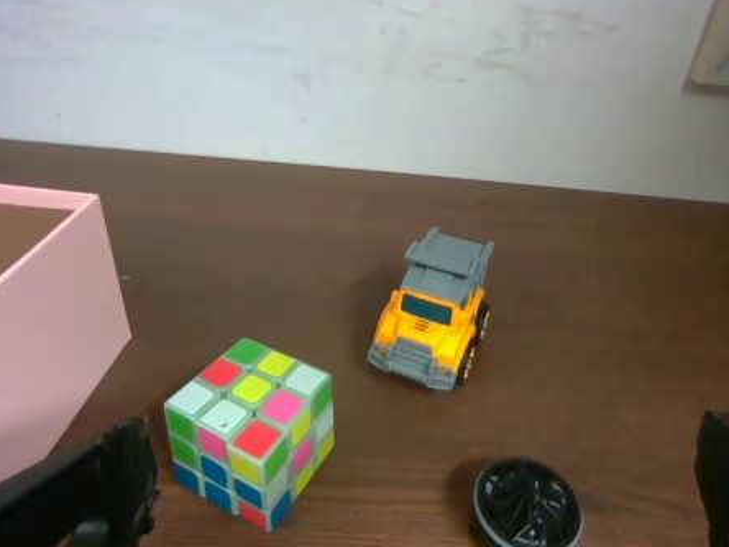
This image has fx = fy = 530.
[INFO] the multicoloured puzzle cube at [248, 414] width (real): 3 in
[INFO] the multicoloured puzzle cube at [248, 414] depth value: 9 in
